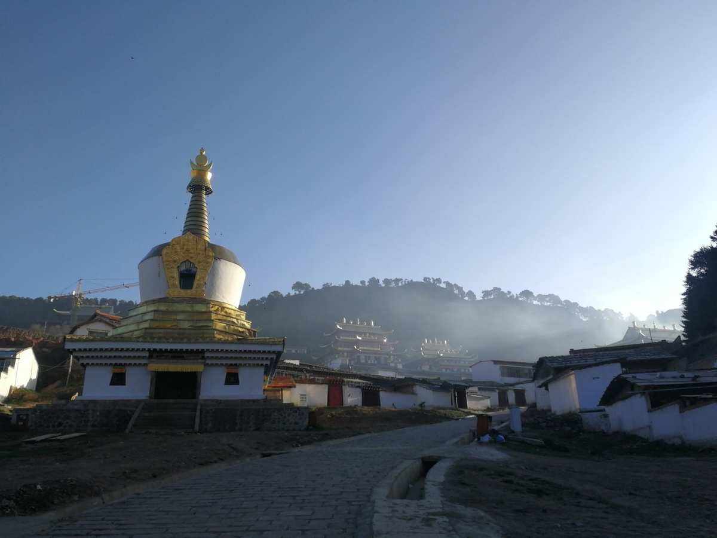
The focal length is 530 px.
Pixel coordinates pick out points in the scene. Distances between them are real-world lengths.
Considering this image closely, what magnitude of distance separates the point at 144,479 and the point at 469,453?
24.9 feet

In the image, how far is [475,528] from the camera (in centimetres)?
596

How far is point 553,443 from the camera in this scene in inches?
689

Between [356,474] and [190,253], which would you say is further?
[190,253]

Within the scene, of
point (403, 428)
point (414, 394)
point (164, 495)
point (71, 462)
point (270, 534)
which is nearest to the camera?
point (270, 534)

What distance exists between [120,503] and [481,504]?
5.52 m

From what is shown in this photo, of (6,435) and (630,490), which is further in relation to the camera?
(6,435)

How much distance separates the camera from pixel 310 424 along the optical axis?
22641mm

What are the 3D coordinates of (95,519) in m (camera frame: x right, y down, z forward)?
(-3.57, 3.40, 7.23)

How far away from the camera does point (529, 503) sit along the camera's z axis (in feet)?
26.1

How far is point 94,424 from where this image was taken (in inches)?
825

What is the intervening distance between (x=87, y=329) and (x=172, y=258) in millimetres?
25936

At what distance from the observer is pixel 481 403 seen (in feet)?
173

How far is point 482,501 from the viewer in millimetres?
7883

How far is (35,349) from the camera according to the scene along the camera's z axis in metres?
42.9

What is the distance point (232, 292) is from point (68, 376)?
59.5 ft

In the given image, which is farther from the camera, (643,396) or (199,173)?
(199,173)

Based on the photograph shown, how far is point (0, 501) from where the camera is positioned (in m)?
7.67

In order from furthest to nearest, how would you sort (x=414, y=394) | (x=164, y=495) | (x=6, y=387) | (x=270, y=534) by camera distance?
(x=414, y=394), (x=6, y=387), (x=164, y=495), (x=270, y=534)

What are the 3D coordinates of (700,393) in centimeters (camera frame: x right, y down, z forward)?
(1147, 416, 1783)

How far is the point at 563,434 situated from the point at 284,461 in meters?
14.2

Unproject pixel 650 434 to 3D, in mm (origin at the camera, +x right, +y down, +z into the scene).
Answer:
(9734, 5510, 17734)

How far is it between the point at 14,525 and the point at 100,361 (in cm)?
1788
